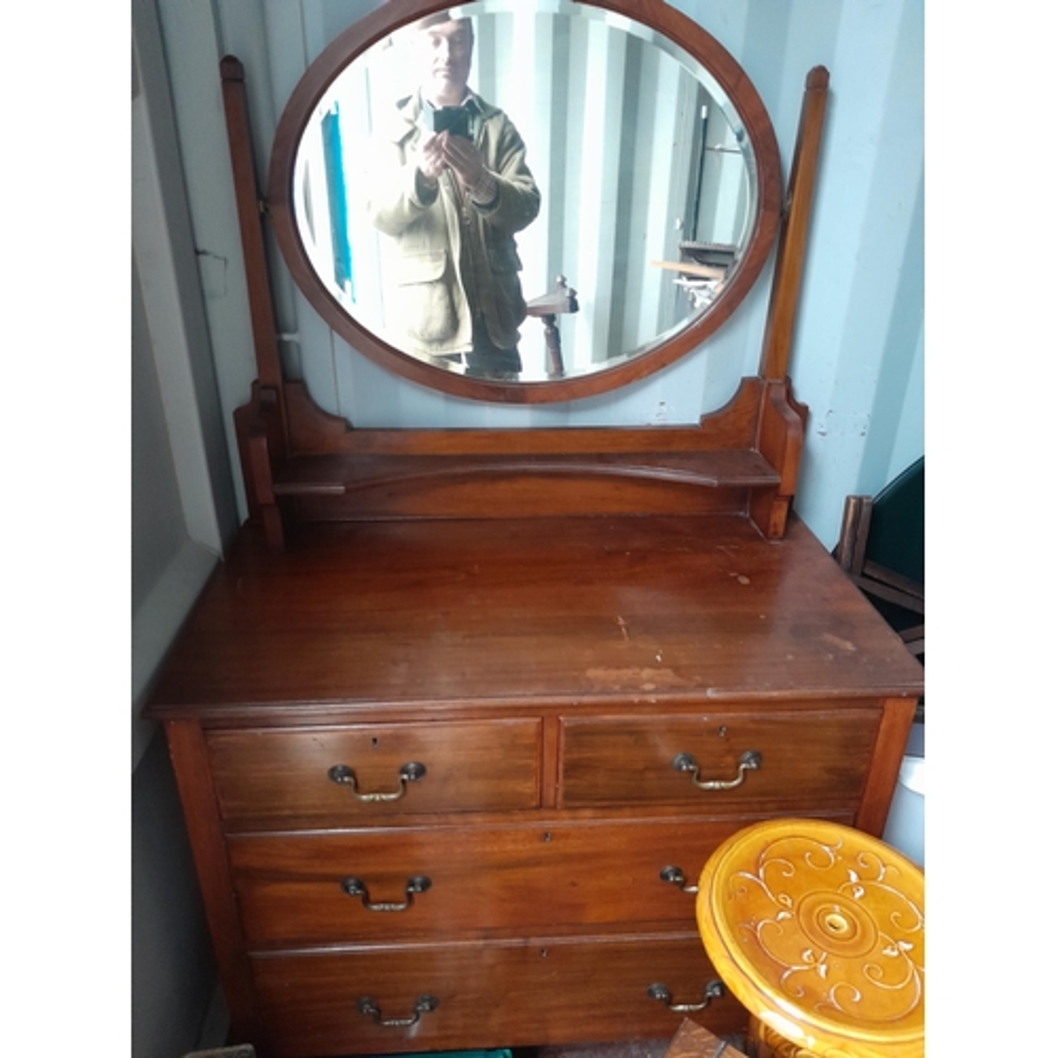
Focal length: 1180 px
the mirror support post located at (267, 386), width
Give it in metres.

Roughly 0.03 metres.

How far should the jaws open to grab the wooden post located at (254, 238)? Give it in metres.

Roughly 0.03 metres.

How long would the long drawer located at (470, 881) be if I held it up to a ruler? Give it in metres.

Roughly 0.91 metres.

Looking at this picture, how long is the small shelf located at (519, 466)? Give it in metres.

Roughly 0.81 metres.

